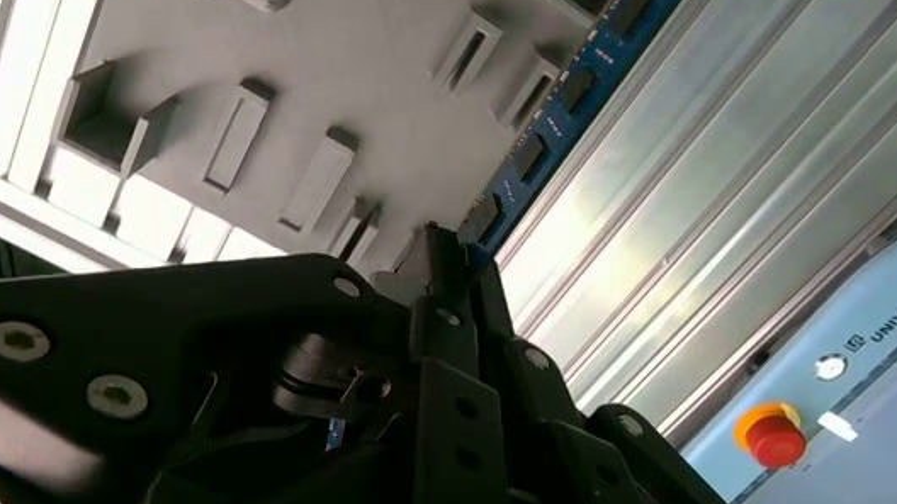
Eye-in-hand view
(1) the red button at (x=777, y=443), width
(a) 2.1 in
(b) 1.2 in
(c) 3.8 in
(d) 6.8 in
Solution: b
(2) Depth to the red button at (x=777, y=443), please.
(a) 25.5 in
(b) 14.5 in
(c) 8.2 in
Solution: b
